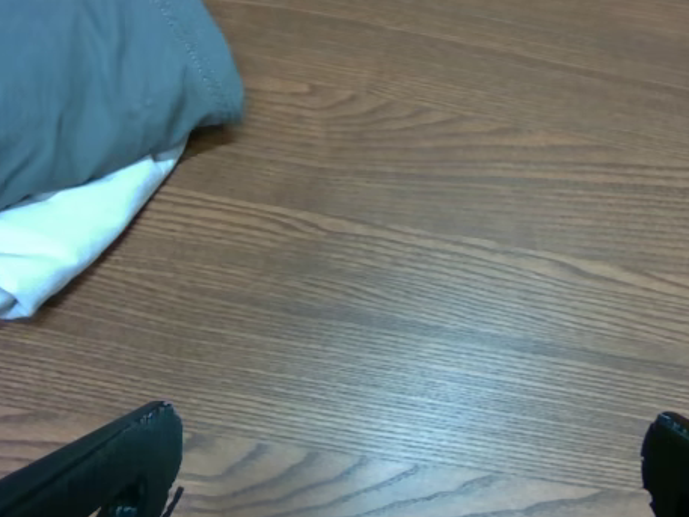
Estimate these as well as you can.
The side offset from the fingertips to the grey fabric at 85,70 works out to 0.196 meters left.
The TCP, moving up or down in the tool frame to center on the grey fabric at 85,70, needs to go 0.046 meters up.
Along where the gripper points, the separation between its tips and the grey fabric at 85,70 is 0.236 meters.
